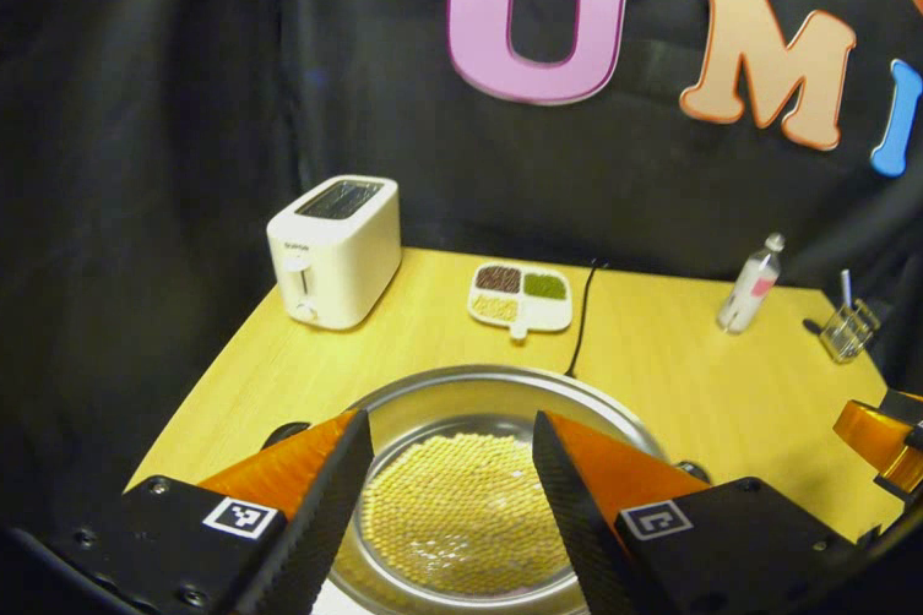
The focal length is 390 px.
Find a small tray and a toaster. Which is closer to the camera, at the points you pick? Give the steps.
Small tray: at (522, 294), depth: about 58.2 cm
Toaster: at (332, 233), depth: about 44.2 cm
Depths: 44.2 < 58.2
Closer: toaster
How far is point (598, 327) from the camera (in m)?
0.546
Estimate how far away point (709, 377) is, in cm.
45.2
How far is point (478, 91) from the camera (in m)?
0.555
